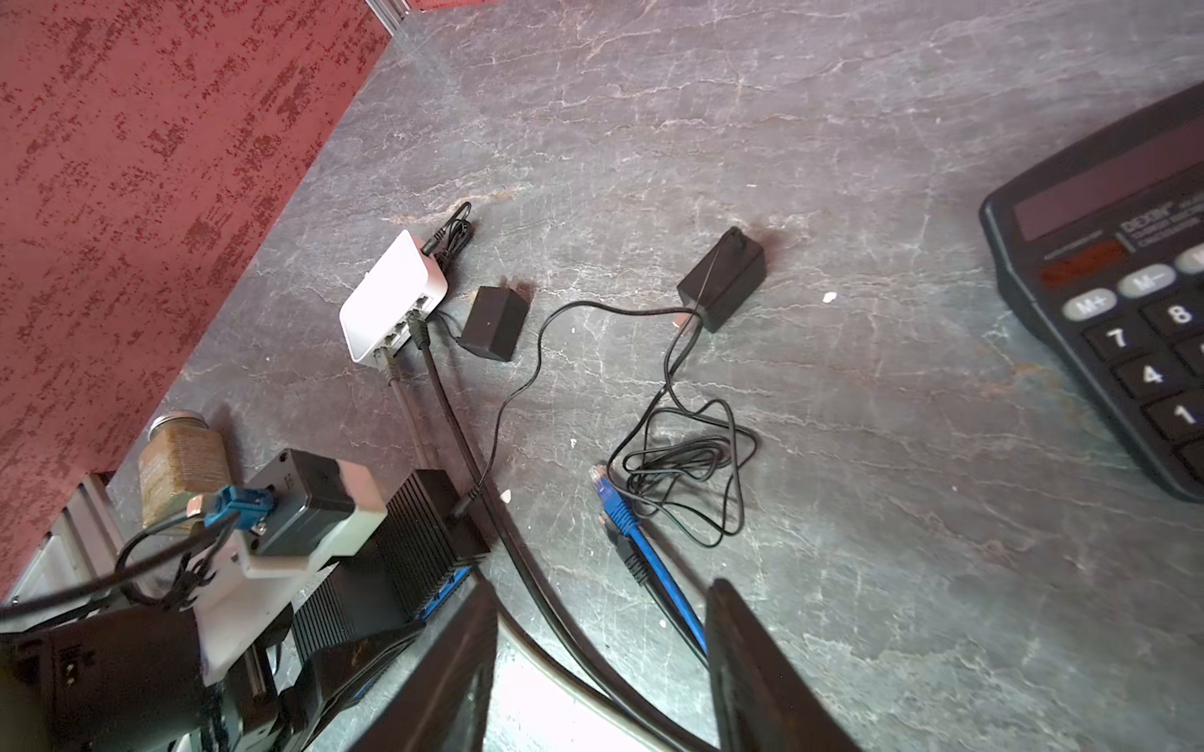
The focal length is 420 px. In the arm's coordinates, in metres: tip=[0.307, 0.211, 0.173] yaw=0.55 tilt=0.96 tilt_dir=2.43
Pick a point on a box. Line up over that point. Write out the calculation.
Box: pixel (424, 534)
Going straight down, the gripper lands at: (710, 585)
Offset right in the picture ≈ -0.171 m
Offset up in the picture ≈ 0.027 m
Picture right, in the arm's axes = (cos(yaw), sin(yaw)) = (cos(0.55), sin(0.55)) = (0.853, 0.523)
Picture up, in the arm's axes = (-sin(yaw), cos(yaw)) = (-0.523, 0.853)
Move = offset right · picture right + offset up · picture up = -0.171 · (0.853, 0.523) + 0.027 · (-0.523, 0.853) = (-0.160, -0.066) m
Target = tip + move = (0.307, 0.211) + (-0.160, -0.066) = (0.147, 0.145) m
Distance to move = √((-0.160)² + (-0.066)²) = 0.173 m
Lined up already (within 0.02 m)? 0.173 ≥ 0.02, so no
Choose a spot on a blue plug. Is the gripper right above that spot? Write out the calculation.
Blue plug: pixel (606, 487)
Going straight down, the gripper lands at: (710, 585)
Offset right in the picture ≈ -0.055 m
Offset up in the picture ≈ 0.051 m
Picture right, in the arm's axes = (cos(yaw), sin(yaw)) = (cos(0.55), sin(0.55)) = (0.853, 0.523)
Picture up, in the arm's axes = (-sin(yaw), cos(yaw)) = (-0.523, 0.853)
Move = offset right · picture right + offset up · picture up = -0.055 · (0.853, 0.523) + 0.051 · (-0.523, 0.853) = (-0.074, 0.015) m
Target = tip + move = (0.307, 0.211) + (-0.074, 0.015) = (0.233, 0.226) m
Distance to move = √((-0.074)² + 0.015²) = 0.076 m
Lined up (within 0.02 m)? 0.076 ≥ 0.02, so no
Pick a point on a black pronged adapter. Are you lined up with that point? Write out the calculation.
Black pronged adapter: pixel (490, 321)
Going straight down, the gripper lands at: (710, 585)
Offset right in the picture ≈ -0.138 m
Offset up in the picture ≈ 0.168 m
Picture right, in the arm's axes = (cos(yaw), sin(yaw)) = (cos(0.55), sin(0.55)) = (0.853, 0.523)
Picture up, in the arm's axes = (-sin(yaw), cos(yaw)) = (-0.523, 0.853)
Move = offset right · picture right + offset up · picture up = -0.138 · (0.853, 0.523) + 0.168 · (-0.523, 0.853) = (-0.206, 0.071) m
Target = tip + move = (0.307, 0.211) + (-0.206, 0.071) = (0.101, 0.282) m
Distance to move = √((-0.206)² + 0.071²) = 0.218 m
Lined up (within 0.02 m)? 0.218 ≥ 0.02, so no
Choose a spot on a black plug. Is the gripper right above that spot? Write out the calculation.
Black plug: pixel (625, 553)
Going straight down, the gripper lands at: (710, 585)
Offset right in the picture ≈ -0.043 m
Offset up in the picture ≈ 0.016 m
Picture right, in the arm's axes = (cos(yaw), sin(yaw)) = (cos(0.55), sin(0.55)) = (0.853, 0.523)
Picture up, in the arm's axes = (-sin(yaw), cos(yaw)) = (-0.523, 0.853)
Move = offset right · picture right + offset up · picture up = -0.043 · (0.853, 0.523) + 0.016 · (-0.523, 0.853) = (-0.045, -0.009) m
Target = tip + move = (0.307, 0.211) + (-0.045, -0.009) = (0.262, 0.202) m
Distance to move = √((-0.045)² + (-0.009)²) = 0.046 m
Lined up (within 0.02 m)? 0.046 ≥ 0.02, so no
